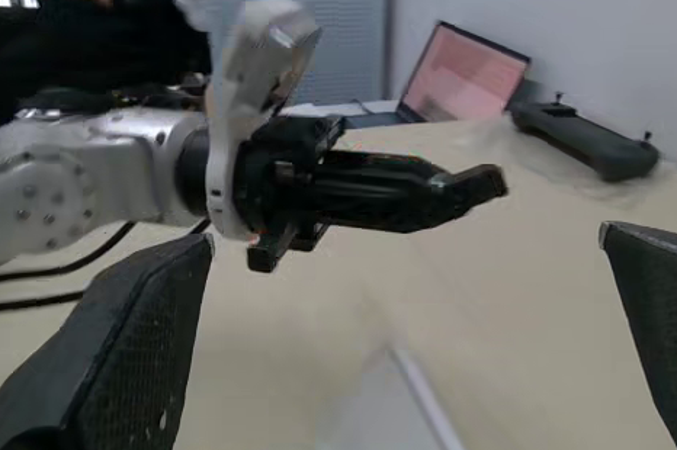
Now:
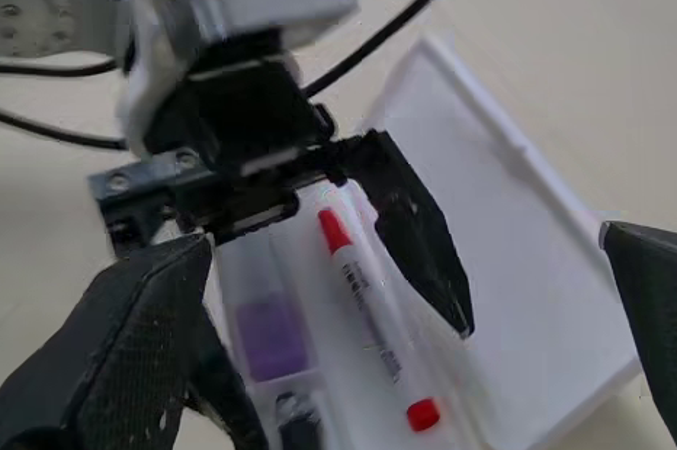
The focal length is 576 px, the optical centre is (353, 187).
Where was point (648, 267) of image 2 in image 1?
on the gripper
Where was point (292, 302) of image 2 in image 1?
out of view
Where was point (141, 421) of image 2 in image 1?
on the gripper
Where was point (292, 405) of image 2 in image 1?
out of view
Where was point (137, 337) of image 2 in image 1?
on the gripper
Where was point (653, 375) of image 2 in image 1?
on the gripper
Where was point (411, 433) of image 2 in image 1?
out of view
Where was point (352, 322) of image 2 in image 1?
out of view
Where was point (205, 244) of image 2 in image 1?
on the gripper
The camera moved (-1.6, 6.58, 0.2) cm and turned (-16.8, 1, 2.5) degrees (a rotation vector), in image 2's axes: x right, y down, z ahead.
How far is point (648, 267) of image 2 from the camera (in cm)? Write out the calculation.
Same point in image 1: it moves with the camera, so can't triangulate
Depth ≈ 8.8 cm
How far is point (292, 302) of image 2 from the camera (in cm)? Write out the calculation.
Same point in image 1: out of view, so can't triangulate
Depth ≈ 28.4 cm
